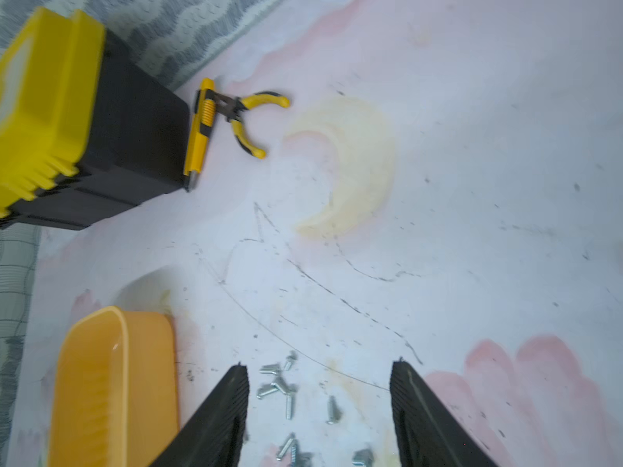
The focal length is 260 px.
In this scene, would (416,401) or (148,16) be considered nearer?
(416,401)

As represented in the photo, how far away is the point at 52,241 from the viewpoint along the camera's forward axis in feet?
2.127

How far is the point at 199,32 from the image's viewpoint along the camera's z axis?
0.419m

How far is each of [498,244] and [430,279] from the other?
5.5 centimetres

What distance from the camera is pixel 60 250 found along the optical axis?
0.614 m

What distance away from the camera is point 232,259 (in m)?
0.334

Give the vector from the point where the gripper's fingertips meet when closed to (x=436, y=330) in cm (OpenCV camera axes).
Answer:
(9.7, 2.3, 11.2)

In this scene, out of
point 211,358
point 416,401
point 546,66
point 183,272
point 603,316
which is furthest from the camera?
point 183,272

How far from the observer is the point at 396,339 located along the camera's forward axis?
0.727ft

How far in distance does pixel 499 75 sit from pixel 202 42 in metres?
0.439

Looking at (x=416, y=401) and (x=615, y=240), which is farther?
(x=615, y=240)

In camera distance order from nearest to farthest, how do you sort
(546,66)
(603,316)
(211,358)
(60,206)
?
1. (603,316)
2. (546,66)
3. (211,358)
4. (60,206)

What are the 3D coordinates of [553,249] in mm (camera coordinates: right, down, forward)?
(170, 11, 180)

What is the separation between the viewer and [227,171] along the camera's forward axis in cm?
37.0

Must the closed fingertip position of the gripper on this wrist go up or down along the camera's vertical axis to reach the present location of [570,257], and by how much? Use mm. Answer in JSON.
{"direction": "up", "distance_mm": 34}

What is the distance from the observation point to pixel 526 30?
8.30 inches

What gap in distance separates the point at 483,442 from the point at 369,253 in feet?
0.491

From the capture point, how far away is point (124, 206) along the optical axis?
0.468m

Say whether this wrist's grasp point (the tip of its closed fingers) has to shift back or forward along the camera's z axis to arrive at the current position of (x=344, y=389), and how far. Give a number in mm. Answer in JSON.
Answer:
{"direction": "forward", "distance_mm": 140}

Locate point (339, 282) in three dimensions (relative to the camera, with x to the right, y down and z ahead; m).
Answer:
(0.028, 0.045, 0.256)

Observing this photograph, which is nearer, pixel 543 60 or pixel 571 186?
pixel 571 186

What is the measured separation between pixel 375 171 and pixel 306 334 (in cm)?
16.6

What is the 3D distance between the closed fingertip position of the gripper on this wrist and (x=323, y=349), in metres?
0.166

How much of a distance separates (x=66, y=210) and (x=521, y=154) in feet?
2.108

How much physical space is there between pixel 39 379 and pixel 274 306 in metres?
0.609

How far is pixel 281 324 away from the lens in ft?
0.923

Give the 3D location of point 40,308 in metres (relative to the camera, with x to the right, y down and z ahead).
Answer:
(-0.617, 0.159, 0.610)
